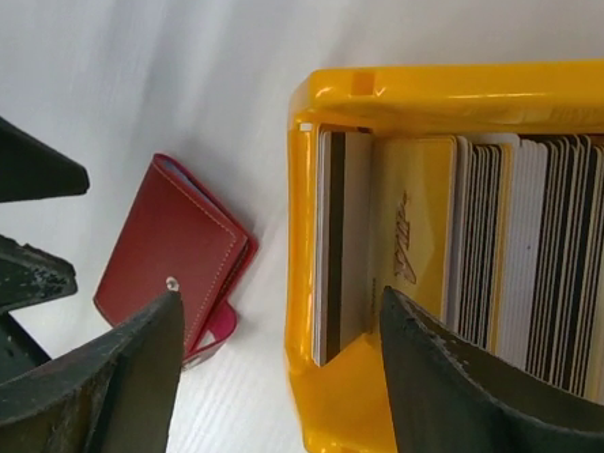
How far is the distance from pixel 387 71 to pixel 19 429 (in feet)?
0.38

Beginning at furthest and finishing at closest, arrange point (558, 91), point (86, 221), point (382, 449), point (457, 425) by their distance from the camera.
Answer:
point (86, 221), point (382, 449), point (558, 91), point (457, 425)

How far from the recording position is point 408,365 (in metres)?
0.11

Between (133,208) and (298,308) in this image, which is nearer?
(298,308)

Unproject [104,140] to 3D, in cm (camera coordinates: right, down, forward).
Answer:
(-12.0, -5.2, 32.1)

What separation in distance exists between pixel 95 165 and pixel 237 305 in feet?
0.43

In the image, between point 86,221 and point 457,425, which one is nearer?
point 457,425

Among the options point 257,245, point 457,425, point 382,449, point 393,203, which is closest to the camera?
point 457,425

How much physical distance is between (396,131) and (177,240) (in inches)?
5.38

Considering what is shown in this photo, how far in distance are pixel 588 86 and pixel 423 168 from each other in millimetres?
71

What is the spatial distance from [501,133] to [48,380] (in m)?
0.14

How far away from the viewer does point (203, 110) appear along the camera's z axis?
0.28 m

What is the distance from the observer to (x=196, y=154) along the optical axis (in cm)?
28.4

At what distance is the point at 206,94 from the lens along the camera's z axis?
0.28m

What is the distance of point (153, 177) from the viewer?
28.2cm

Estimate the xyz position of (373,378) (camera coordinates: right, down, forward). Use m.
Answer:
(0.026, 0.056, 0.197)

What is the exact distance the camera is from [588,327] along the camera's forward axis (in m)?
0.16

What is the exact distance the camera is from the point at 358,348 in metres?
0.22

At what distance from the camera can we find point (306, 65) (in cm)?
24.3

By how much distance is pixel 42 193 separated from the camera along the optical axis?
26.4 cm

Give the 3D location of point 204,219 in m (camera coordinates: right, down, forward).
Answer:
(-0.049, -0.003, 0.266)

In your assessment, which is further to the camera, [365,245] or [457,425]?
[365,245]

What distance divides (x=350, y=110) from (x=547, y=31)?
0.09 meters
